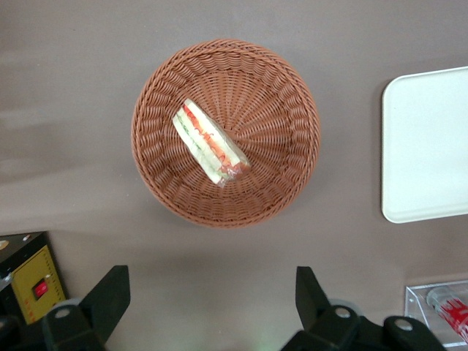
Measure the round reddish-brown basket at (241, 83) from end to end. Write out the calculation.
True span ≈ 29.0 cm
Opposite edges: (162, 203), (288, 64)
Span in pixels = √((288 - 162)² + (203 - 64)²) = 188 px
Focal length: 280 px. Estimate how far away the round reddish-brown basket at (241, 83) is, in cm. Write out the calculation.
Distance = focal length · true span / span in pixels = 280 · 29.0 / 188 = 43.2 cm
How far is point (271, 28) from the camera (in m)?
0.444
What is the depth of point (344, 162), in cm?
50.8
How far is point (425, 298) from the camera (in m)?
0.590
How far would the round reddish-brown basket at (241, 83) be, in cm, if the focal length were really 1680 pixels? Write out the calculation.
Distance = focal length · true span / span in pixels = 1680 · 29.0 / 188 = 259.1 cm
